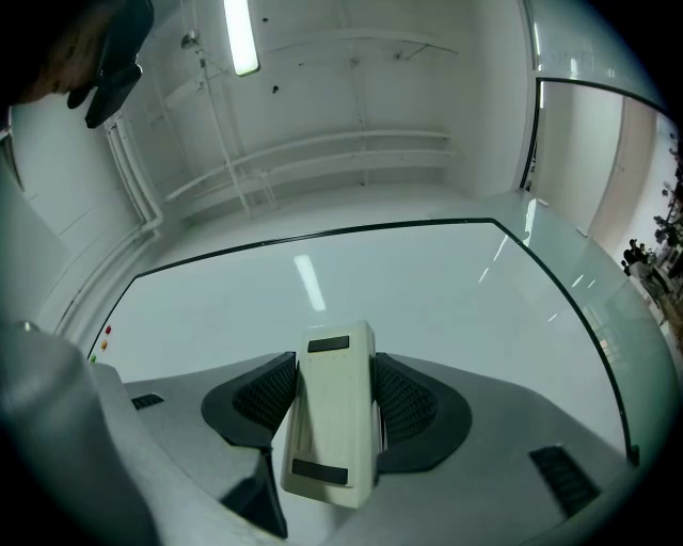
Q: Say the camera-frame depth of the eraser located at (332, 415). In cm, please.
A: 5.6
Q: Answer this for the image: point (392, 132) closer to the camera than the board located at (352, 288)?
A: no
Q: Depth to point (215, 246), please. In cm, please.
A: 128.8
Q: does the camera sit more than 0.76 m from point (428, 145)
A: yes
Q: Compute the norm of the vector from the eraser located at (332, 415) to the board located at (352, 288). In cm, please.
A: 16.5
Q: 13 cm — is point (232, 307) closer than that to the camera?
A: no
